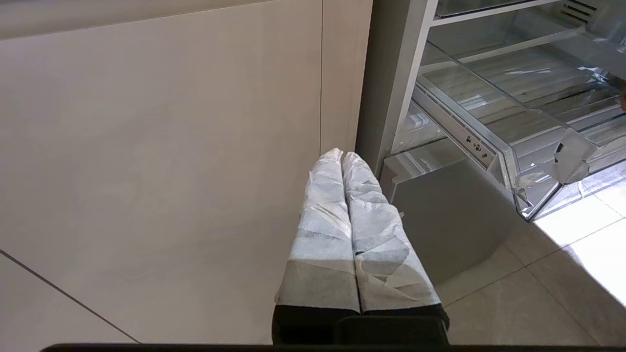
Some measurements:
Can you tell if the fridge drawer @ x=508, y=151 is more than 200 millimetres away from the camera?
Yes
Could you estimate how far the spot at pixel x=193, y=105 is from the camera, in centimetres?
Depth: 37.4 centimetres.
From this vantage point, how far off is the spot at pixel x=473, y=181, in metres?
It's roughly 0.640 metres from the lens.
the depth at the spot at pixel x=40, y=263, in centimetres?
Its depth is about 44.3 centimetres.
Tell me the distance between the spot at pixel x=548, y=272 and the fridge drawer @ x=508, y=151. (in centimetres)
They're about 113.1 centimetres apart.
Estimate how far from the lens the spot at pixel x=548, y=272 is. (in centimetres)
The depth is 124.0 centimetres.
